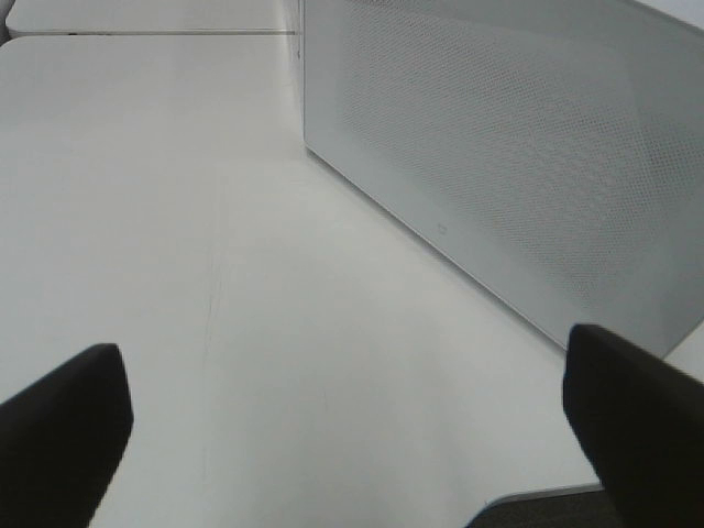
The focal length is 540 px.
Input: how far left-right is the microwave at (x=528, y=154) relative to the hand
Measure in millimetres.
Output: right 113 millimetres
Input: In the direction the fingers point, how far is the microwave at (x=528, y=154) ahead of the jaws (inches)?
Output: 8.9 inches
